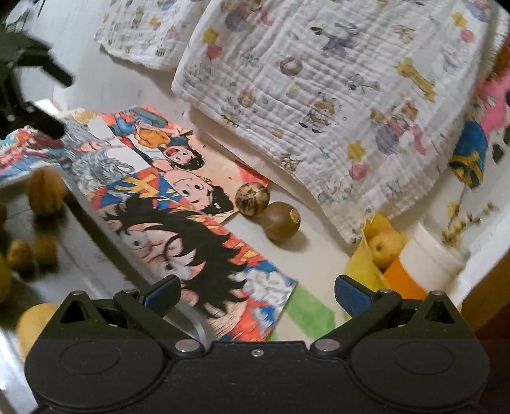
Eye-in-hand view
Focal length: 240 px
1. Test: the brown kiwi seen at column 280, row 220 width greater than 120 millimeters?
No.
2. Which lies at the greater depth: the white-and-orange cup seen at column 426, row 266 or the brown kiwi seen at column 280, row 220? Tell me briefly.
The brown kiwi.
